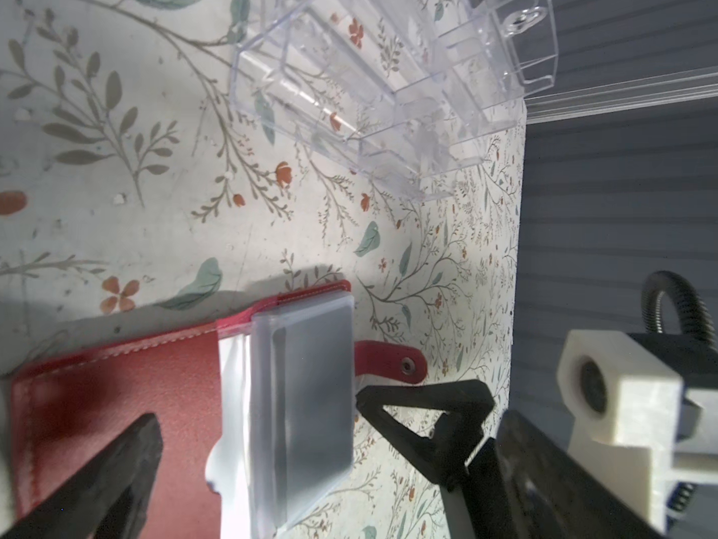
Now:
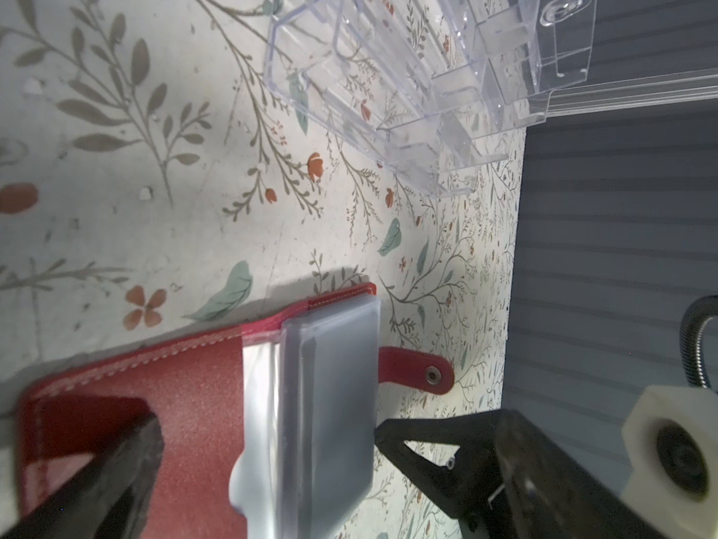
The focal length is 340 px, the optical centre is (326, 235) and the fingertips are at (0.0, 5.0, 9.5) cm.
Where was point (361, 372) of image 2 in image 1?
[334, 360]
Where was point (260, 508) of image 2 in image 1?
[235, 486]
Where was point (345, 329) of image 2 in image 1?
[317, 320]
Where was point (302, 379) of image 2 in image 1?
[274, 366]
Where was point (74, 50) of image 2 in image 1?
[56, 84]
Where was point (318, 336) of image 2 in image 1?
[288, 326]
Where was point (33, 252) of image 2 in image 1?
[23, 246]
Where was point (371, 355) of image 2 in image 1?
[345, 346]
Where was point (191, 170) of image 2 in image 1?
[161, 179]
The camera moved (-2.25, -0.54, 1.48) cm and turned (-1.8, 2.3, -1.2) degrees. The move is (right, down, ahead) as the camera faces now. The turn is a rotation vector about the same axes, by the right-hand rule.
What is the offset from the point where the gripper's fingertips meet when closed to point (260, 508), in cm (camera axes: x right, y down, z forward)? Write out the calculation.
In image 1: (235, 486)
Lens distortion: small
Corrected for the turn = (235, 486) rotated by (1.8, -2.3, 1.2) degrees = (217, 471)
Disparity in x = 217 - 260 = -43 px
Pixels from centre = 217 - 326 = -109 px
Depth = (focal length · move right - pixels from centre · move ahead) / disparity = (340 · (-2.25) - (-109) · 1.48) / (-43) = (-765 - (-161.32)) / (-43) = -603.68 / (-43) = 14.0 cm
Right of the camera ≈ -2.7 cm
Down from the camera ≈ 10.5 cm
From the fingertips = (right, down, depth) - fingertips = (-2.7, 10.5, 14.0) - (0.0, 5.0, 9.5) = (-2.7, 5.5, 4.5) cm
Between the fingers? no
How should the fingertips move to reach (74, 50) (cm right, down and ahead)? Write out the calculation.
In image 1: (56, 84)
Lens distortion: small
Corrected for the turn = (56, 84) rotated by (1.8, -2.3, 1.2) degrees = (32, 60)
Disparity in x = 32 - 74 = -42 px
Pixels from centre = 32 - 326 = -294 px
Depth = (focal length · move right - pixels from centre · move ahead) / disparity = (340 · (-2.25) - (-294) · 1.48) / (-42) = (-765 - (-435.12)) / (-42) = -329.88 / (-42) = 7.9 cm
Right of the camera ≈ -5.8 cm
Down from the camera ≈ -4.0 cm
From the fingertips = (right, down, depth) - fingertips = (-5.8, -4.0, 7.9) - (0.0, 5.0, 9.5) = (-5.8, -9.0, -1.6) cm
Between the fingers? no
